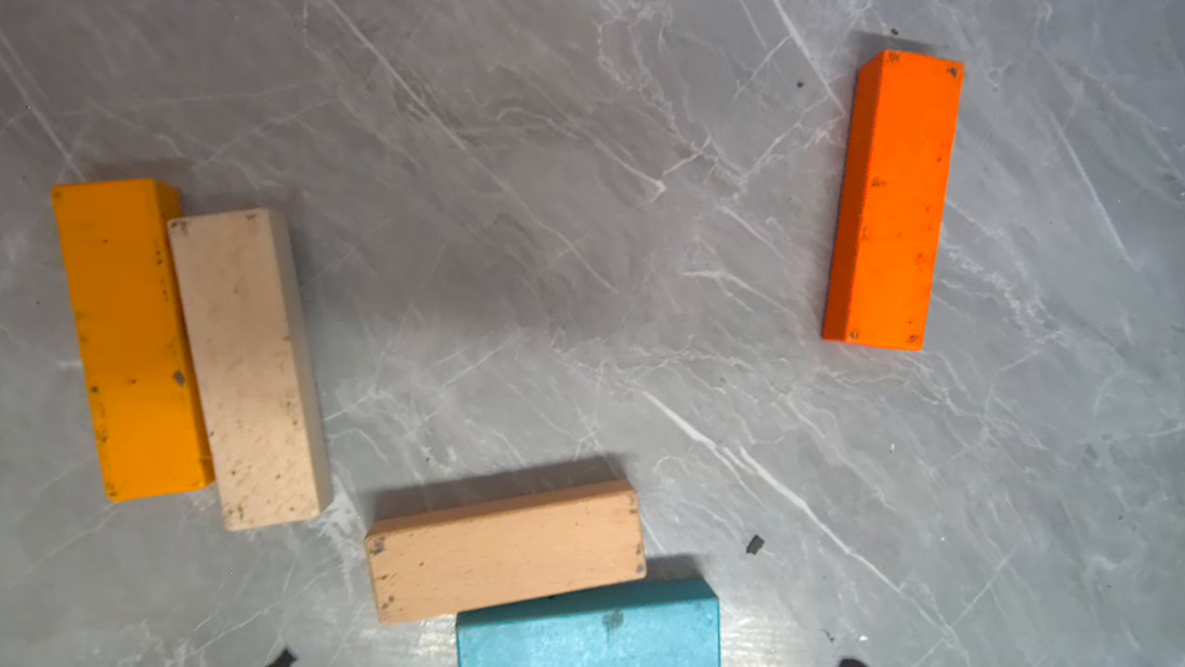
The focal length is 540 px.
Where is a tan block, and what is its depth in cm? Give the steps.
Pixel: (505, 551)
Endpoints: (372, 575), (640, 528)
Size in the image = √((640 − 372)² + (575 − 528)²) = 272 px
Physical size ≈ 8.8 cm
Depth = focal length × physical size ÷ size in the image = 540 × 8.8 ÷ 272 = 17.5 cm
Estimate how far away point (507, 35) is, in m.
0.176
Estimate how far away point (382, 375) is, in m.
0.182
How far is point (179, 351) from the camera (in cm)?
16.1
